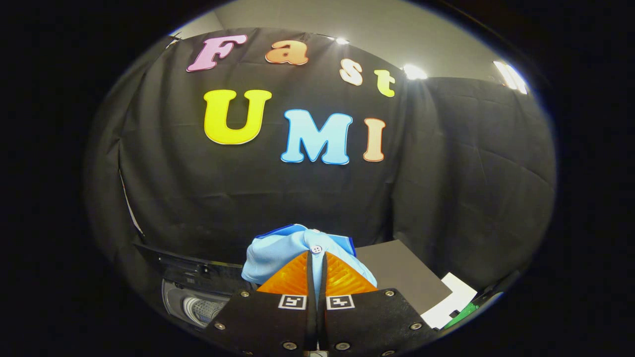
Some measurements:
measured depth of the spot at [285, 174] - 794 mm.
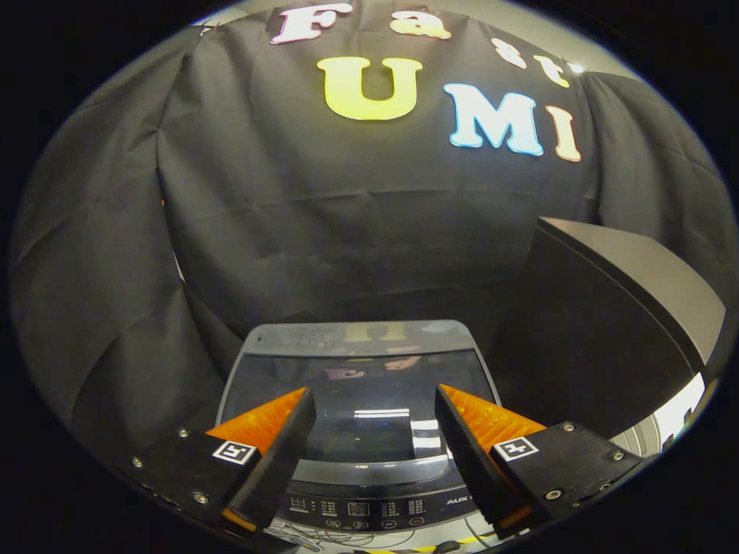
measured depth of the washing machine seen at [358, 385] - 305 mm.
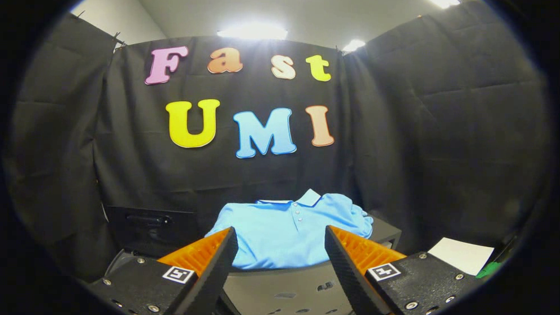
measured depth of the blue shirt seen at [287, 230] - 336 mm.
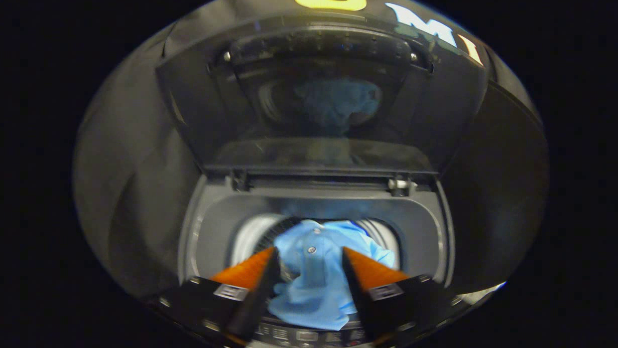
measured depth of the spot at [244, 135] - 231 mm.
